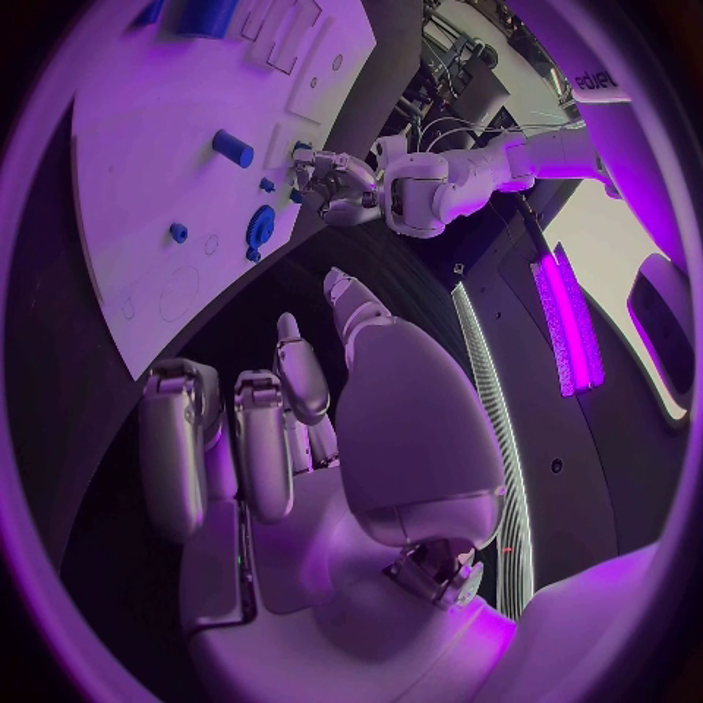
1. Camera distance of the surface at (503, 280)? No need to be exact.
Maybe 1.8 m.
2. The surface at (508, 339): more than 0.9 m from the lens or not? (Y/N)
Y
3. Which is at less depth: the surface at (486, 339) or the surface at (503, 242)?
It looks like the surface at (486, 339) is nearer.
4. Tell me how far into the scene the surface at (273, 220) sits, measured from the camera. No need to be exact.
Depth: 0.3 m.
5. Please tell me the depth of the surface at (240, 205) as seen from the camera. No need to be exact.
The camera is 0.2 m from the surface at (240, 205).
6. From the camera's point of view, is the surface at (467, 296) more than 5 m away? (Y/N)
N
